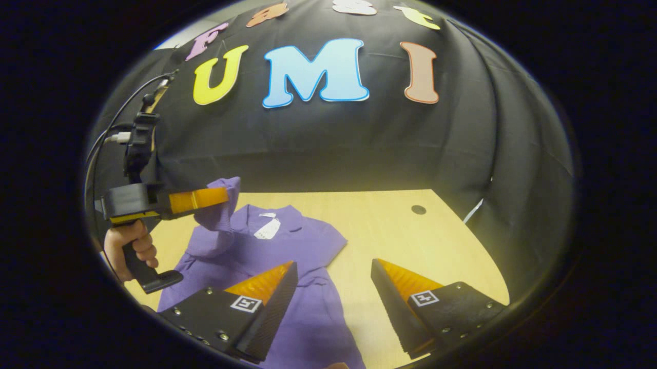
Depth estimate for the purple short-sleeved garment at column 288, row 246, please. Give it in cm.
Answer: 32.7 cm
From the camera, how far is the spot at column 300, row 142? Give it in cm.
Answer: 51.2 cm
Length of the straight line joining the spot at column 308, row 292 and the spot at column 297, row 81? Give it in cm.
Answer: 62.1 cm
Is the light wooden table at column 405, row 236 farther from the camera than the spot at column 221, row 113, or is it the other way around?
Answer: The spot at column 221, row 113
